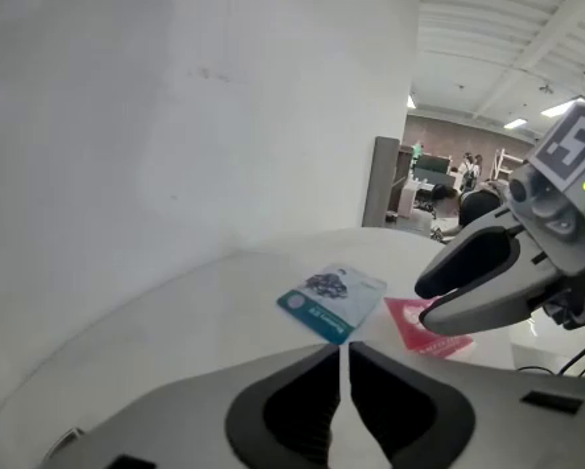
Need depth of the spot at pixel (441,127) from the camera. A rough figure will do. About 332 centimeters.
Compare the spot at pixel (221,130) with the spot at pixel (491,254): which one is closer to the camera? The spot at pixel (491,254), by the look of it.
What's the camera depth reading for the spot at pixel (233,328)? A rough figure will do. Looks like 24 centimeters.
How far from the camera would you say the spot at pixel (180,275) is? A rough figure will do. 33 centimeters, roughly.
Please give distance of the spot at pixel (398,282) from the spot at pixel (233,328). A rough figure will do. Somewhere around 27 centimeters.
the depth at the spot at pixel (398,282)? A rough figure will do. The camera is 31 centimeters from the spot at pixel (398,282).
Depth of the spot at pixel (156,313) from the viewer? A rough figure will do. Approximately 25 centimeters.
